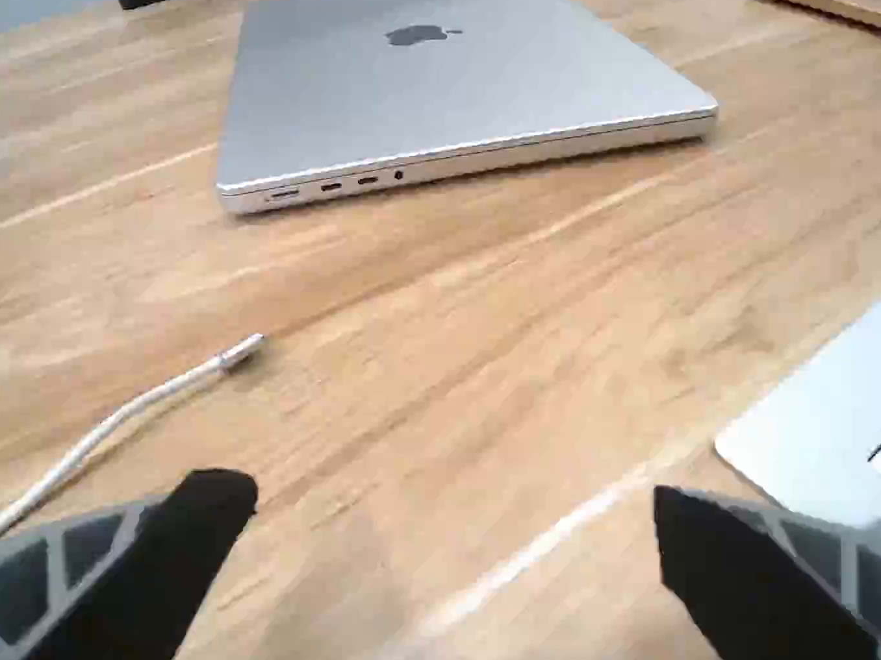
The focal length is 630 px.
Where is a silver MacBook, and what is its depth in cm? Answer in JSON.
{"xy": [389, 85], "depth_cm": 31.1}
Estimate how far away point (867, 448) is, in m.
0.15
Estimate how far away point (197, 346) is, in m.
0.20
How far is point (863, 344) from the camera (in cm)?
17.8
